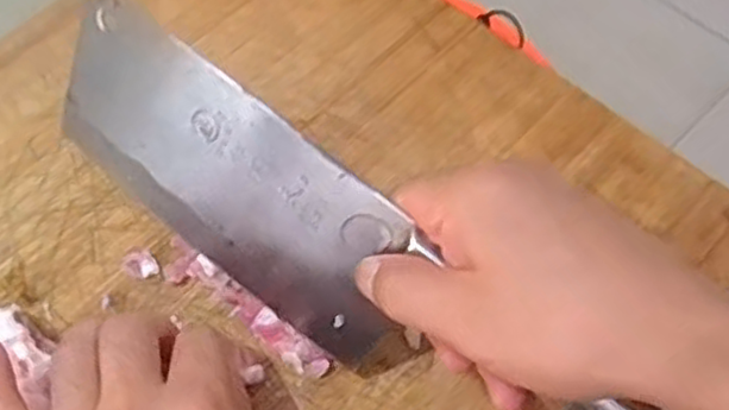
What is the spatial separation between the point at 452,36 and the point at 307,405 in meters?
0.234

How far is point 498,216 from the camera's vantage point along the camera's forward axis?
0.893 ft

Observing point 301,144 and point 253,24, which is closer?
point 301,144

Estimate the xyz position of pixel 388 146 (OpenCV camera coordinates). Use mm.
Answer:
(12, -31, 438)

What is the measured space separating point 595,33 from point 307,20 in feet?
2.474

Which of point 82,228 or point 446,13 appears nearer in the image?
point 82,228

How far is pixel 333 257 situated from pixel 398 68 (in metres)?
0.167

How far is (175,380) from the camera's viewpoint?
296mm

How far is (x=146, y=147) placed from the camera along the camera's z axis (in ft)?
1.190

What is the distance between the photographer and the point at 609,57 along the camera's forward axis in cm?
114.1

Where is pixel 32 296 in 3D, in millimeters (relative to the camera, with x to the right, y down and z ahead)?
(-162, 45, 389)

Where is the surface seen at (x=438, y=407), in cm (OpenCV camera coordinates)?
(3.3, 9.2, 36.7)

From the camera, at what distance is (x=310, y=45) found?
47.5 centimetres

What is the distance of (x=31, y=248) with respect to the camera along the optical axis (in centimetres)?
40.3

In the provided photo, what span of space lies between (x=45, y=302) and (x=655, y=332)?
0.278 metres

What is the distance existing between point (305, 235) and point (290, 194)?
19mm

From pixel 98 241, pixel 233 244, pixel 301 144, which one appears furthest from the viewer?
pixel 98 241

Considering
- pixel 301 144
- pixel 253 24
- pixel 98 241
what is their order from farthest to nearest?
pixel 253 24, pixel 98 241, pixel 301 144

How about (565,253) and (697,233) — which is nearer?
(565,253)

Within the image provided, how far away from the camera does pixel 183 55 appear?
0.329 meters

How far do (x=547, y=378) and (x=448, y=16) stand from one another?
278mm

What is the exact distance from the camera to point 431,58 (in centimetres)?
47.3

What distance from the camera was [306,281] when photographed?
354 mm
